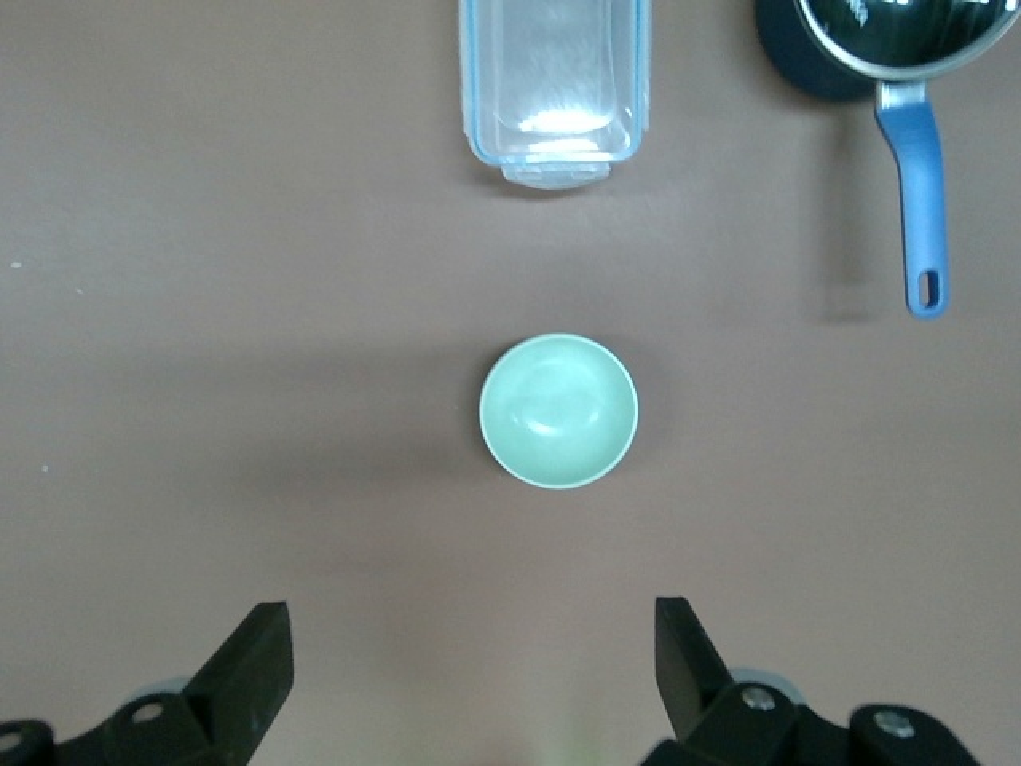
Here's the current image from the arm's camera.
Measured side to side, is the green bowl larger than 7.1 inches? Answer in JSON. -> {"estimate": false}
